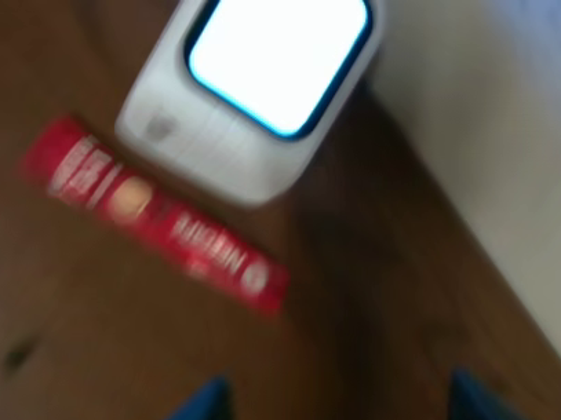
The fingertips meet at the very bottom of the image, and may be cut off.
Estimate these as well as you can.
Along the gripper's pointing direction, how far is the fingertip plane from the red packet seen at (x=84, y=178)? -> 0.156 metres.
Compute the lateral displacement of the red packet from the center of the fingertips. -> 0.131 metres to the left.
